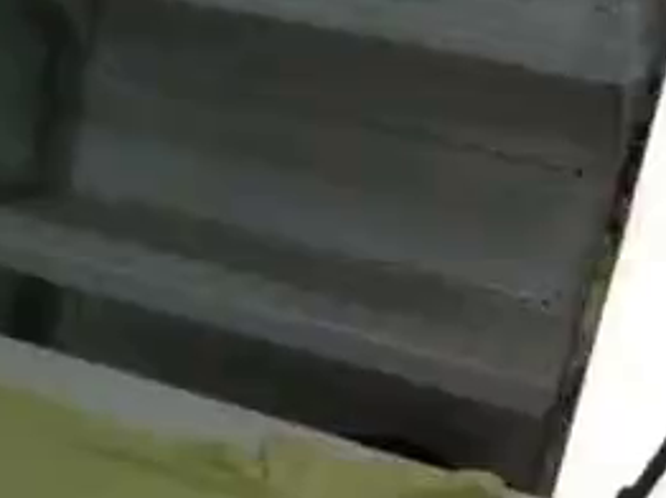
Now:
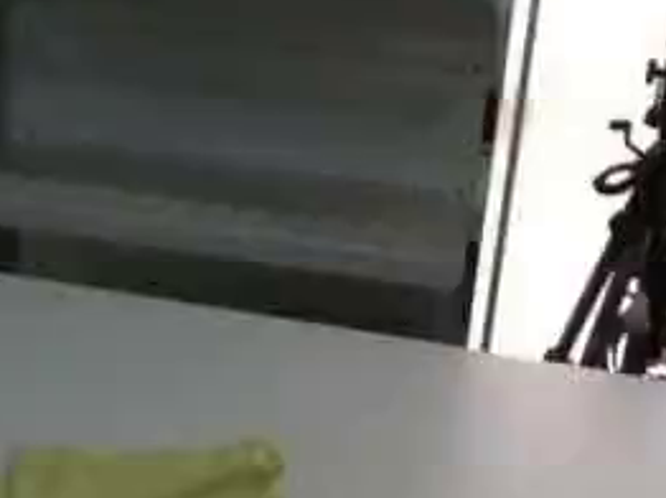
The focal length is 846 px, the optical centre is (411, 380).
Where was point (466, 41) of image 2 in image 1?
[574, 140]
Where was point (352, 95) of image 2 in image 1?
[440, 184]
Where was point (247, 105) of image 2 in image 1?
[326, 183]
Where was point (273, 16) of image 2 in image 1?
[366, 93]
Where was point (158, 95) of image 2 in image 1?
[233, 161]
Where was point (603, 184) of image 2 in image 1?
out of view
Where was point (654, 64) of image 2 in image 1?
out of view
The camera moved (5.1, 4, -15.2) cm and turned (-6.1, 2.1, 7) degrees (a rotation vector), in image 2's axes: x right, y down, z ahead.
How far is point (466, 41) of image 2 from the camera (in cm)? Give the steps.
In image 1: (574, 140)
Lens distortion: small
With the camera's turn undone = (574, 140) rotated by (6.1, -2.1, -7) degrees = (511, 24)
Disparity in x = 511 - 466 = 45 px
Pixels from centre = 511 - 411 = 100 px
Depth = (focal length × move right - pixels from centre × move ahead) / disparity = (846 × 5.1 - 100 × (-15.2)) / 45 = (4314.6 - (-1520)) / 45 = 5834.6 / 45 = 129.7 cm
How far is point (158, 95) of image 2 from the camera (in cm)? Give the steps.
In image 1: (233, 161)
Lens distortion: small
With the camera's turn undone = (233, 161) rotated by (6.1, -2.1, -7) degrees = (162, 86)
Disparity in y = 86 - 95 = -9 px, too small to triangulate
Depth by eye ≈ 144.3 cm
